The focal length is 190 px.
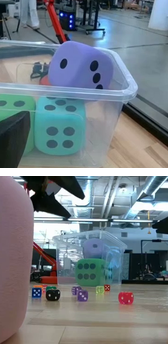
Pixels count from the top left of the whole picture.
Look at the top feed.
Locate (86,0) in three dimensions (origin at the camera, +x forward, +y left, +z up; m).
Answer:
(4.929, -0.067, 2.127)

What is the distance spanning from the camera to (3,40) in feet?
1.194

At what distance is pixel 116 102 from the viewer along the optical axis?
0.780 feet

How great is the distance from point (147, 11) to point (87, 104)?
6.841 metres

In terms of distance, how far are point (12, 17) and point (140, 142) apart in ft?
19.308

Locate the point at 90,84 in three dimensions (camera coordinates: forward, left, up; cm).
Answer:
(30.0, -1.0, -0.1)

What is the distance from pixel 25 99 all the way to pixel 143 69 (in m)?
3.153

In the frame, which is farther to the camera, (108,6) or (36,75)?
(108,6)

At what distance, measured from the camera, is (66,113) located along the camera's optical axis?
24.2cm

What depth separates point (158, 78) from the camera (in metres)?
2.916

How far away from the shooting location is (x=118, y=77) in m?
0.290

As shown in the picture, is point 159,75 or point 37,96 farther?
point 159,75

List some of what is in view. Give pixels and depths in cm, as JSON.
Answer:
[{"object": "cyan die", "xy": [59, 125], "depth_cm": 25.4}, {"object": "purple-blue die", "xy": [81, 66], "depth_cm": 28.3}]

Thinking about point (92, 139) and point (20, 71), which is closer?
point (92, 139)

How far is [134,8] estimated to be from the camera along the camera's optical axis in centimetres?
630.1

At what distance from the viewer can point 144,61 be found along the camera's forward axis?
3572mm

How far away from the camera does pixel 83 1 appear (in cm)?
499.8

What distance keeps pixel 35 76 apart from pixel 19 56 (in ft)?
0.171
